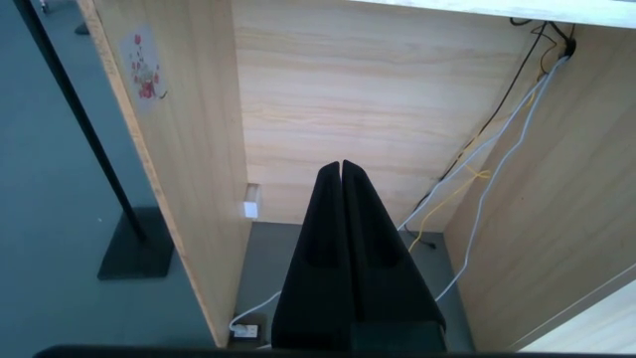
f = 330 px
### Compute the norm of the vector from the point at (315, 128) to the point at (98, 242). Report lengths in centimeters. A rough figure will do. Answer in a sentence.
The actual distance between the point at (315, 128) and the point at (98, 242) is close to 77 centimeters.

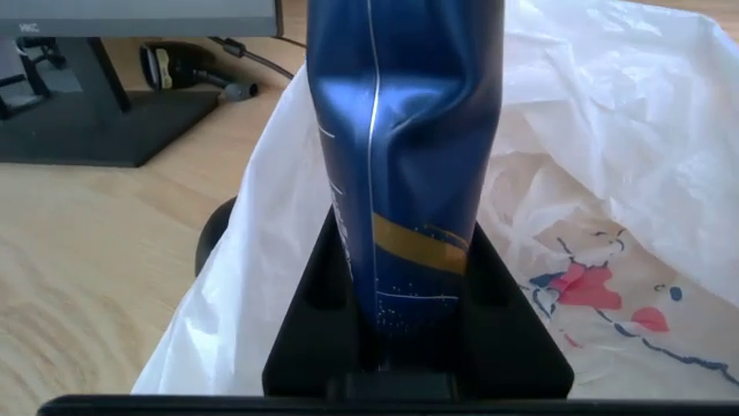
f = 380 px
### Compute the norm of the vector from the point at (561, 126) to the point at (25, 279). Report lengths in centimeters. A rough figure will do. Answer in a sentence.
The actual distance between the point at (561, 126) and the point at (25, 279) is close to 34 centimeters.

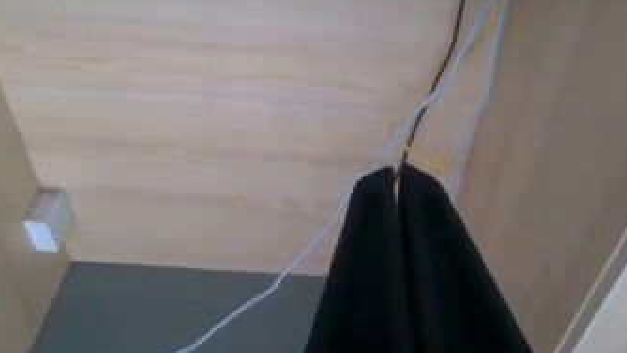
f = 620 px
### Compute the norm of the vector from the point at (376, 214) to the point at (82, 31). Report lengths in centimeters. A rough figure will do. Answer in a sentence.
The actual distance between the point at (376, 214) and the point at (82, 31) is close to 90 centimeters.

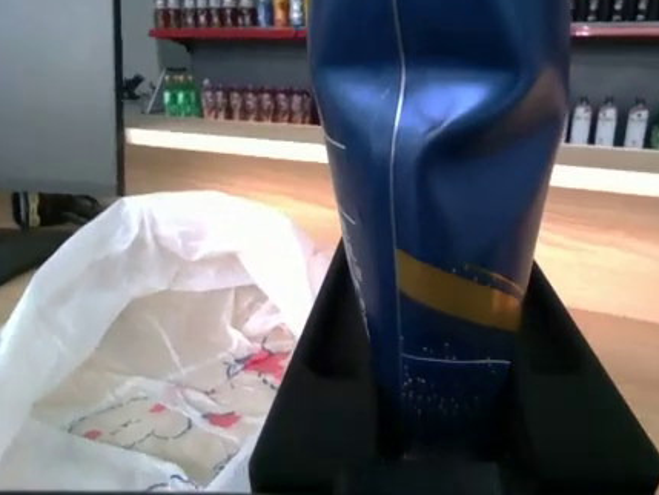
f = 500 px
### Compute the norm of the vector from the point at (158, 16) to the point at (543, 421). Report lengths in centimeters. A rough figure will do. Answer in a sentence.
The actual distance between the point at (158, 16) and the point at (543, 421) is close to 231 centimeters.

